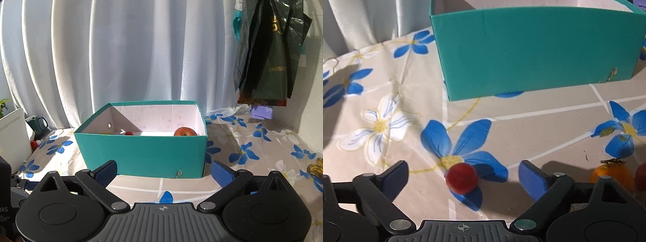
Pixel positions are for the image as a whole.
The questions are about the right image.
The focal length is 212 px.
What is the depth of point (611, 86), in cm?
24.2
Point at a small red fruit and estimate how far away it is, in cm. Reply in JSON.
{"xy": [462, 178], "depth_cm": 16.5}
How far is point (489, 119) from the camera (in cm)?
23.1
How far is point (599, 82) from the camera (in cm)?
24.8
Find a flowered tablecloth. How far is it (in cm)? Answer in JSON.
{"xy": [547, 123], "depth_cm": 21.6}
